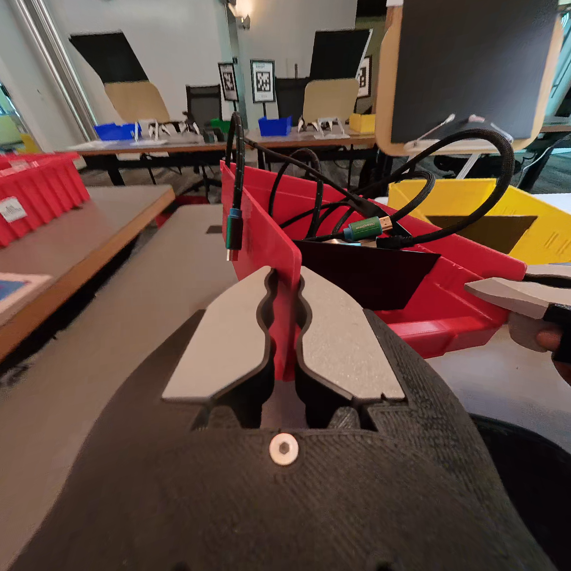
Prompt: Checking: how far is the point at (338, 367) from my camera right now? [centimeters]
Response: 7.2 cm.

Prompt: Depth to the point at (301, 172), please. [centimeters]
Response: 257.3 cm.

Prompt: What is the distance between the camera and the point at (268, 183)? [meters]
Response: 0.318 m.

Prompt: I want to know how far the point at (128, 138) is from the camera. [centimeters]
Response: 187.9 cm.

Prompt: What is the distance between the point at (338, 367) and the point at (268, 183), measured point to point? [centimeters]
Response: 29.6 cm.

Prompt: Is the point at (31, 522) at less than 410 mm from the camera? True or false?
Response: True.

